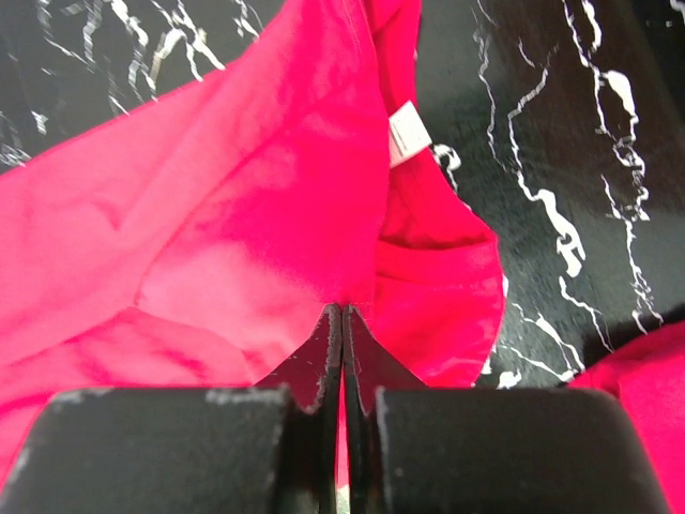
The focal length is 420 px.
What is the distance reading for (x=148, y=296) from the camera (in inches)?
10.72

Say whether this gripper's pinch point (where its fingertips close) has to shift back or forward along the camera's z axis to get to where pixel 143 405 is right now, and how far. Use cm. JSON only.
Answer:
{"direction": "back", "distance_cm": 11.6}

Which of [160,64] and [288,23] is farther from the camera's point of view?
[160,64]

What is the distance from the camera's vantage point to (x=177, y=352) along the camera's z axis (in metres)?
0.278

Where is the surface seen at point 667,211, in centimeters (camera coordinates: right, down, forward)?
(17.8, -2.8, 23.0)

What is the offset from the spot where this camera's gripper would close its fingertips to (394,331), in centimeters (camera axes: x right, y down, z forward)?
(2.9, 2.1, 9.2)

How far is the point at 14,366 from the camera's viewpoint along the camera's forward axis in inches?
11.86

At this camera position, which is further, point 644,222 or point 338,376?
point 644,222

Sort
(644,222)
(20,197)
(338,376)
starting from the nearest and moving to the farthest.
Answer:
1. (338,376)
2. (644,222)
3. (20,197)

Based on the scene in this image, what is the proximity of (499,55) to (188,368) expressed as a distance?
0.897ft

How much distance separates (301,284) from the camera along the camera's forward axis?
23.1cm

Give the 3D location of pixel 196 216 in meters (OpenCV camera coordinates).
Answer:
(-0.095, -0.028, 0.264)

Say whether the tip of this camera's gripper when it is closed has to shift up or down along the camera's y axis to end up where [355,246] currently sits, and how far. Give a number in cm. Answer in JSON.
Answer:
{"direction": "up", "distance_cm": 2.7}

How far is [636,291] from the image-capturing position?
23.5cm

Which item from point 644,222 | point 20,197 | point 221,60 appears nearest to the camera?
point 644,222

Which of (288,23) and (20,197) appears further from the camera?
(20,197)

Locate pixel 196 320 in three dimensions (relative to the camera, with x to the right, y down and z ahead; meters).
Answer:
(-0.096, 0.038, 0.267)

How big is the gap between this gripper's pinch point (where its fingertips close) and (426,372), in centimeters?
10.7

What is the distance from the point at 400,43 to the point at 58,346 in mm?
310

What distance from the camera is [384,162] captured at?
24.0 cm

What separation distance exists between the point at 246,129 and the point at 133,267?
11.9cm

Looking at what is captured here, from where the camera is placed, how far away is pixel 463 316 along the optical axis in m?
0.241

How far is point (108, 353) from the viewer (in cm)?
28.8

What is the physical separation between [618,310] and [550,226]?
0.200 ft

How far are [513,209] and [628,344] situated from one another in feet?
0.324

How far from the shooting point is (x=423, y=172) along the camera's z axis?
0.250 m

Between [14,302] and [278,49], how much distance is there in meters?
0.258
